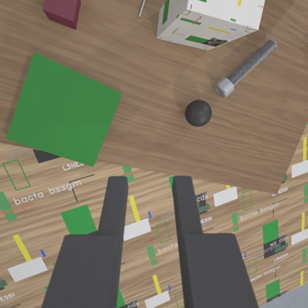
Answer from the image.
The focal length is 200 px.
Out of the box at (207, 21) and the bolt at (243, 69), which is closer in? box
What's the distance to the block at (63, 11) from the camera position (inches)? 8.0
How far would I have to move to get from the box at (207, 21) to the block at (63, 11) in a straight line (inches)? 5.6
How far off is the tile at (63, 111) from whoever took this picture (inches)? 9.7
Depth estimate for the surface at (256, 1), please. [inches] 7.3
